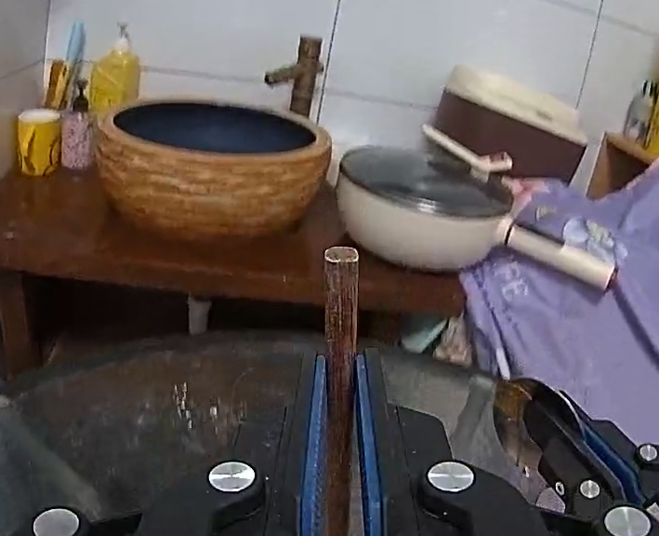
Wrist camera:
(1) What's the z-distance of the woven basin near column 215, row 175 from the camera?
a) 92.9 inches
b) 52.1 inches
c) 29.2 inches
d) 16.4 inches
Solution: c) 29.2 inches
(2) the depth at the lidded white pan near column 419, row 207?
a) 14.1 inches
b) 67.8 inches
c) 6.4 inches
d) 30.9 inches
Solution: d) 30.9 inches
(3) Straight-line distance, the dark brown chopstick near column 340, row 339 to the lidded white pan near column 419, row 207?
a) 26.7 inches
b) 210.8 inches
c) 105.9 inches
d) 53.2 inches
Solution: a) 26.7 inches
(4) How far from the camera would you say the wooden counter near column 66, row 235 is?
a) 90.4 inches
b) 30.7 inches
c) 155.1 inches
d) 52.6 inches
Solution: b) 30.7 inches
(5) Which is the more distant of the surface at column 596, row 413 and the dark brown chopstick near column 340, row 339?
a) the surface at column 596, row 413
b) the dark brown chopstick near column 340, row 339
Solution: a) the surface at column 596, row 413
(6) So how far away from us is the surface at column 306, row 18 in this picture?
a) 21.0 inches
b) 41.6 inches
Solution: b) 41.6 inches
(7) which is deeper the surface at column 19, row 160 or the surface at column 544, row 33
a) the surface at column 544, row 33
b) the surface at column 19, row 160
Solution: a) the surface at column 544, row 33
